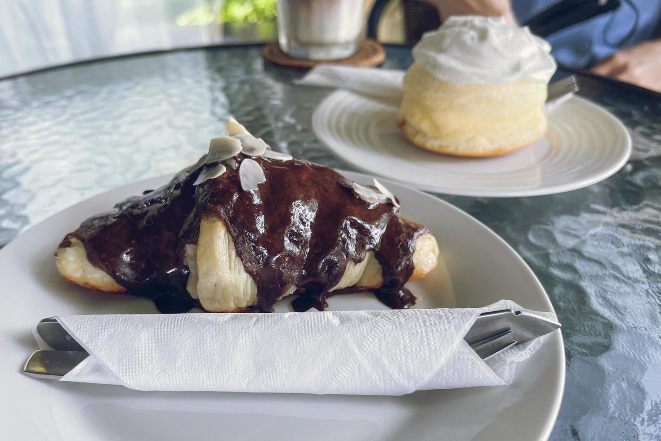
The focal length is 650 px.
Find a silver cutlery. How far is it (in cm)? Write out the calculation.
Position in the image: (479, 337)
Edge pixels: (27, 361), (558, 325)
Apparent span = √((558 − 27)² + (361 − 325)²) = 532 px
Actual span ≈ 18.3 cm
Distance from the camera = focal length × actual span ÷ apparent span = 650 × 18.3 ÷ 532 = 22.4 cm
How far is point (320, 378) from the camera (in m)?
0.219
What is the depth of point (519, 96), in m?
0.361
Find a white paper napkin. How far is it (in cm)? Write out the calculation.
Position in the image: (292, 352)
Edge pixels: (65, 328), (533, 352)
Apparent span = √((533 − 65)² + (352 − 328)²) = 469 px
Actual span ≈ 15.9 cm
Distance from the camera = focal length × actual span ÷ apparent span = 650 × 15.9 ÷ 469 = 22.0 cm
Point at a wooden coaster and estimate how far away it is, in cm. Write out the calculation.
Position in the image: (358, 59)
Edge pixels: (264, 57), (385, 55)
Apparent span = √((385 − 264)² + (57 − 55)²) = 121 px
Actual span ≈ 9.6 cm
Distance from the camera = focal length × actual span ÷ apparent span = 650 × 9.6 ÷ 121 = 51.6 cm
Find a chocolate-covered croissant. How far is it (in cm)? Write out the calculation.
Position in the image: (252, 236)
Edge pixels: (64, 239), (429, 234)
Apparent span = √((429 − 64)² + (239 − 234)²) = 365 px
Actual span ≈ 14.4 cm
Distance from the camera = focal length × actual span ÷ apparent span = 650 × 14.4 ÷ 365 = 25.6 cm
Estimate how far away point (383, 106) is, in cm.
42.5
